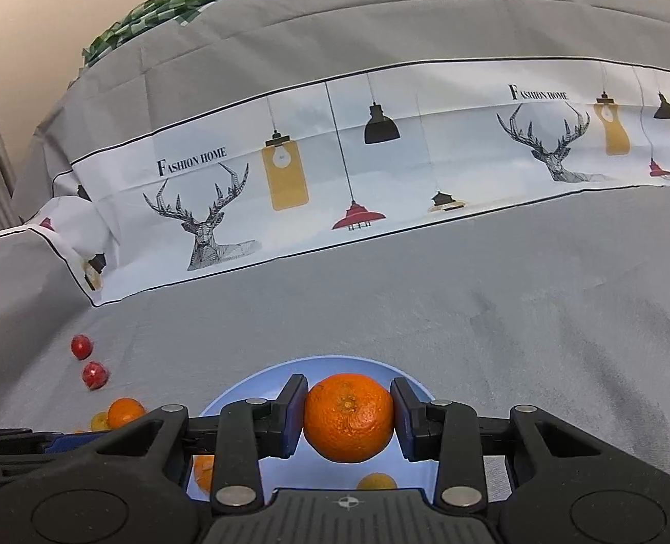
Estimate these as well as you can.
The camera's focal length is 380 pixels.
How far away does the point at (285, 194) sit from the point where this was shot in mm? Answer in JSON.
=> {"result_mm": 620}
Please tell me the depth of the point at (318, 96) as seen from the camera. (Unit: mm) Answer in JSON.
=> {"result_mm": 582}
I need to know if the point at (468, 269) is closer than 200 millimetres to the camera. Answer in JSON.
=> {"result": false}
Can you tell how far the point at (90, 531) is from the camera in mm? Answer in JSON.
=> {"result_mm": 39}
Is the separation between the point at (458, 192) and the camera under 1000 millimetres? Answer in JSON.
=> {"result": true}
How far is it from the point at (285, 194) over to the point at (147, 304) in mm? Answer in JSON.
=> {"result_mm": 280}
